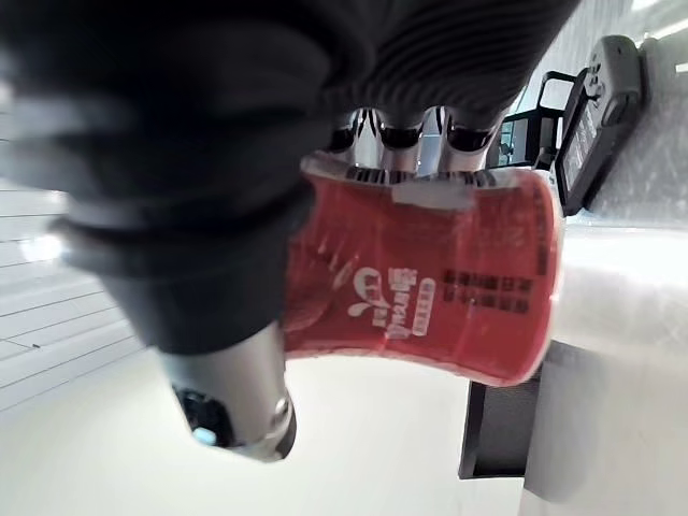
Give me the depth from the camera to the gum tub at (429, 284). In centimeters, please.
I'd estimate 10.2 cm.
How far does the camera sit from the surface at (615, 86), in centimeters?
Maybe 30.1 cm.
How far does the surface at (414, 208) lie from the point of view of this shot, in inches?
I'd say 4.2 in.
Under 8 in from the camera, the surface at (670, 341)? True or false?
False
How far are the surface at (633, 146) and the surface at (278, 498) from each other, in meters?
Somewhere around 1.178 m.
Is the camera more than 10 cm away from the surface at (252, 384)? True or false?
False
